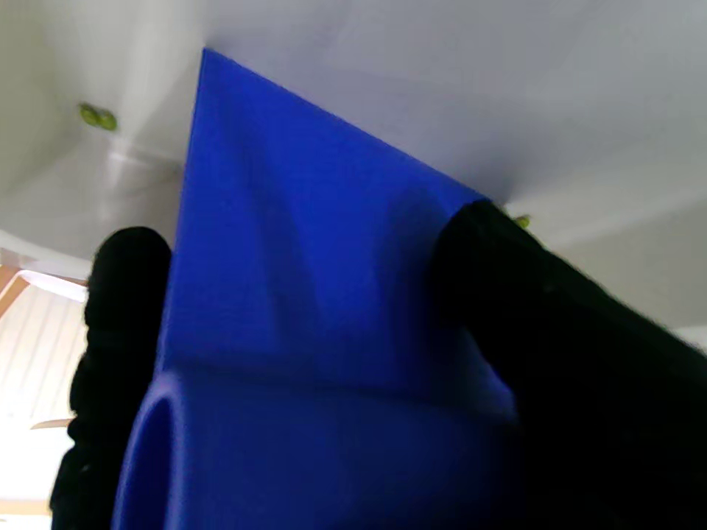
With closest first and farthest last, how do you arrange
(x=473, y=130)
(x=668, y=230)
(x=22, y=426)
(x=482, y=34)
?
1. (x=482, y=34)
2. (x=473, y=130)
3. (x=668, y=230)
4. (x=22, y=426)

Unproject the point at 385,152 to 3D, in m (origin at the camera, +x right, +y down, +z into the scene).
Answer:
(0.009, -0.032, 0.116)

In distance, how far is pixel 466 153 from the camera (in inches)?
4.88

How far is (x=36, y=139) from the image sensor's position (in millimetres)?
100

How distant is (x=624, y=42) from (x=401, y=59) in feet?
0.145

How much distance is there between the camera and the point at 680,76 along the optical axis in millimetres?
96

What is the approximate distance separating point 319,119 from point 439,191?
43 millimetres

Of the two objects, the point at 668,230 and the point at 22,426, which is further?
the point at 22,426

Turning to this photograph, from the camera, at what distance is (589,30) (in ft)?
0.279

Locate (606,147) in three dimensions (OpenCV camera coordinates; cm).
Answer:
(6.9, -3.2, 11.9)

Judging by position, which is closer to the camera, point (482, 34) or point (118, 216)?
point (482, 34)

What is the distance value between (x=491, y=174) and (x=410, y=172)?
3.1cm

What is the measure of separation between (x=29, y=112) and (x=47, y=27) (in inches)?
0.87

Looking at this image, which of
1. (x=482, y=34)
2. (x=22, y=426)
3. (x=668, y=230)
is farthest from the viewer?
(x=22, y=426)

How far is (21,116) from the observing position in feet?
0.293

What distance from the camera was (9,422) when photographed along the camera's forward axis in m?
0.268

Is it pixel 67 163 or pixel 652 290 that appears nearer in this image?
pixel 67 163

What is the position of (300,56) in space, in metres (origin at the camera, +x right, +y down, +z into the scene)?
(-0.012, -0.048, 0.091)

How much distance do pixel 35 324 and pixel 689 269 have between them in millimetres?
406

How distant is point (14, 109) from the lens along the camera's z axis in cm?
8.6

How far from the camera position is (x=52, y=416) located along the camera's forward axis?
0.282m

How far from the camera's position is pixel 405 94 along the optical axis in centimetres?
10.2

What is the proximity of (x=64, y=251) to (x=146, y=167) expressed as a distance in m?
0.038
